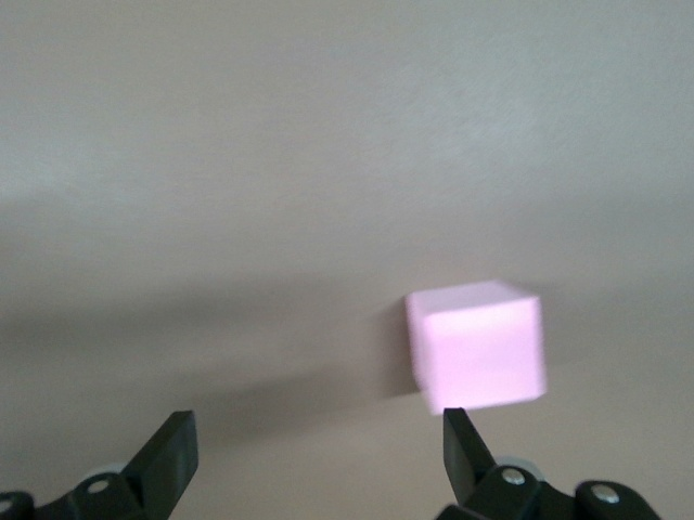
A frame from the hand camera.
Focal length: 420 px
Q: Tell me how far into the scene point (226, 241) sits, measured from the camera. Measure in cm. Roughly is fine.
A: 28 centimeters.
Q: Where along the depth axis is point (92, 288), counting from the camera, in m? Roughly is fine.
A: 0.28 meters.
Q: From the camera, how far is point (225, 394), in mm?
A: 294 millimeters.
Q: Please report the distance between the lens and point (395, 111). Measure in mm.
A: 271 millimeters.
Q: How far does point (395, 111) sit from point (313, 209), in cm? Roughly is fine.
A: 8 centimeters.
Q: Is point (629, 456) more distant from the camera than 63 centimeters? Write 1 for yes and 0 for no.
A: 0
